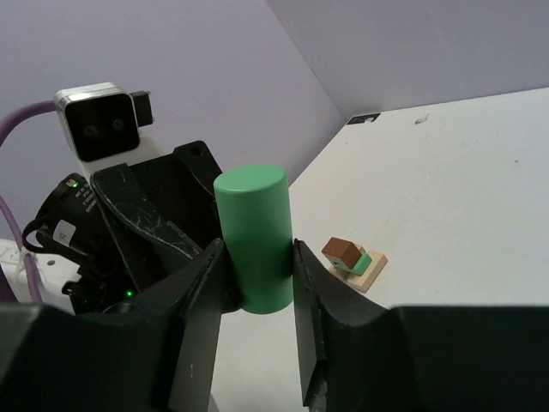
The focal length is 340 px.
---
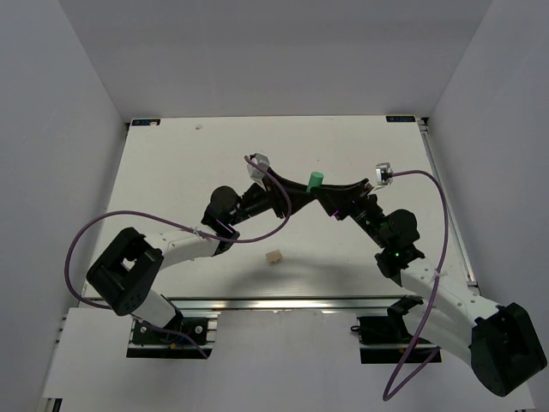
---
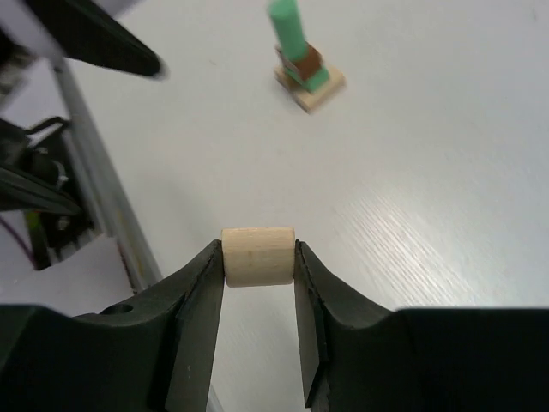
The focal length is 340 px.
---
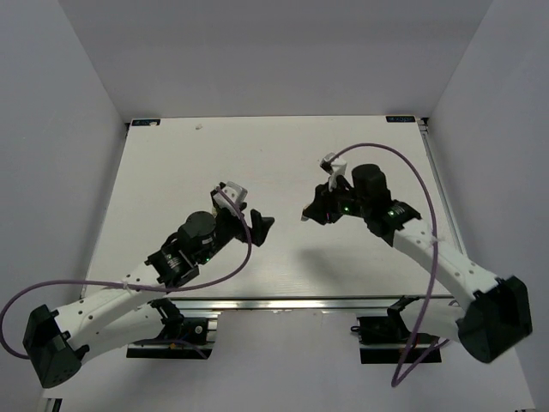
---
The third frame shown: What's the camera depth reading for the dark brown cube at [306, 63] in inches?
About 15 inches

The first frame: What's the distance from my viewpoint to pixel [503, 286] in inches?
About 14 inches

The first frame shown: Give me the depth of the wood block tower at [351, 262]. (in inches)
About 19 inches

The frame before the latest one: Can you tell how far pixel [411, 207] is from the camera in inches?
About 14 inches

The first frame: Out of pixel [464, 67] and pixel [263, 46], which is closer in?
Pixel [464, 67]

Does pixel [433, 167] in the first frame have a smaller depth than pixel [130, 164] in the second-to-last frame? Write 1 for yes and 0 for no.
0

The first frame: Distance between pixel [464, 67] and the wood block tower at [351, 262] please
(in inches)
About 17 inches

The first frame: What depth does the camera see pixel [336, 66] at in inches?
About 33 inches

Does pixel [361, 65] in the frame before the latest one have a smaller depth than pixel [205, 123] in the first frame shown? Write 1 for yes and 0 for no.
1

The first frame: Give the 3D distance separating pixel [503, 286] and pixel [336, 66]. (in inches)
About 26 inches

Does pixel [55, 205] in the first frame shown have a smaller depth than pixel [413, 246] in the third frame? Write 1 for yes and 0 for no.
1

